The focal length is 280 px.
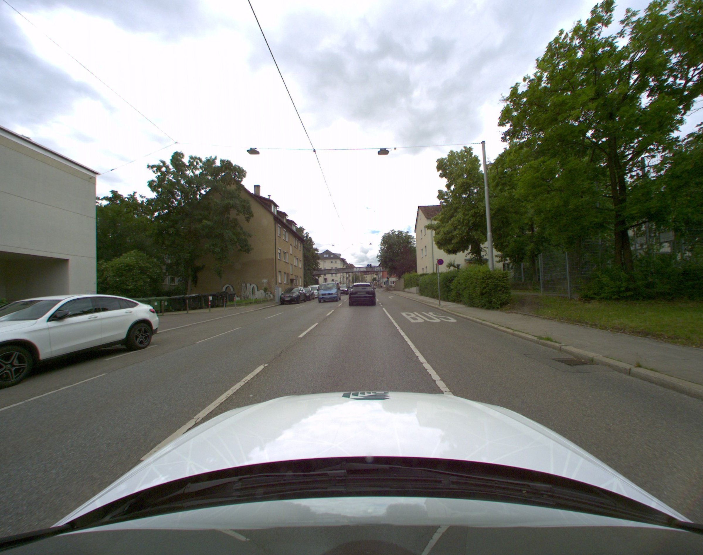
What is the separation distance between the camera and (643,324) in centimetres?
666

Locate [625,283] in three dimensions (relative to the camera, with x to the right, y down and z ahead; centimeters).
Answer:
(1011, 22, 1010)

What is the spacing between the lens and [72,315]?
638 cm

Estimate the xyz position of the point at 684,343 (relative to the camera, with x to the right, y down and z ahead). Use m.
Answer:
(6.44, 1.26, 5.23)

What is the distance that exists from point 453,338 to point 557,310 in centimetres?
551

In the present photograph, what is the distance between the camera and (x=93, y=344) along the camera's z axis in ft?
22.3

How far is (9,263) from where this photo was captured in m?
18.4

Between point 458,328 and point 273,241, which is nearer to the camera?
point 458,328

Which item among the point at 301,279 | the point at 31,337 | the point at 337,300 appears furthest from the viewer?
the point at 301,279

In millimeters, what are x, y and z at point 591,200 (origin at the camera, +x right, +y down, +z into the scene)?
(9333, -2961, 10792)

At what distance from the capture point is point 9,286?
1830cm

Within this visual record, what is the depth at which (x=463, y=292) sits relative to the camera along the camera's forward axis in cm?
1677

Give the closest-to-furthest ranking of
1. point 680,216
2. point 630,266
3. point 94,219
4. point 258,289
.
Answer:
point 680,216
point 630,266
point 94,219
point 258,289

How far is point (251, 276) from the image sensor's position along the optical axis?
3340 cm

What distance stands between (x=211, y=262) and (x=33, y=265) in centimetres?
1573

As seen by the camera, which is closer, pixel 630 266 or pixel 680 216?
pixel 680 216

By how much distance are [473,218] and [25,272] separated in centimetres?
3018

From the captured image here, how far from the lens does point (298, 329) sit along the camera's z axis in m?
10.2

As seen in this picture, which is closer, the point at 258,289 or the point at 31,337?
the point at 31,337

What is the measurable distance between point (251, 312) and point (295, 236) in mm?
25300

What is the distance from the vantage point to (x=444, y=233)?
23526 millimetres

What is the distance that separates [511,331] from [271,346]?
6.75 meters

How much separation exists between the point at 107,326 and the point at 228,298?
19.2 m
